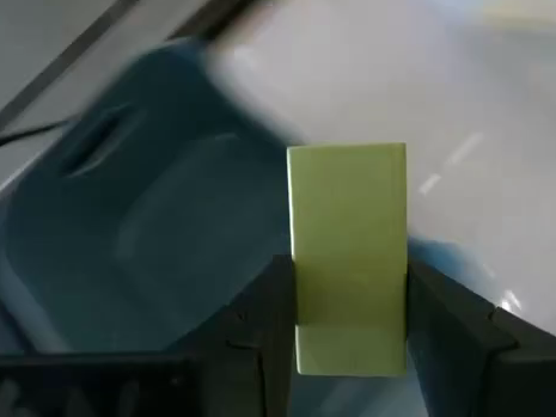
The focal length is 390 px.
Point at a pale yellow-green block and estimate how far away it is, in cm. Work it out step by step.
Pixel: (347, 256)
Edge pixels: (346, 145), (349, 375)
Size in pixels = sqrt((349 - 346)**2 + (375 - 145)**2) = 230 px
True size ~ 6.2 cm
Distance from the camera = focal length * true size / size in pixels = 390 * 6.2 / 230 = 10.5 cm
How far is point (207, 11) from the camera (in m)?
0.286
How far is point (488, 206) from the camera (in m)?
0.230
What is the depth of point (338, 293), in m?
0.104
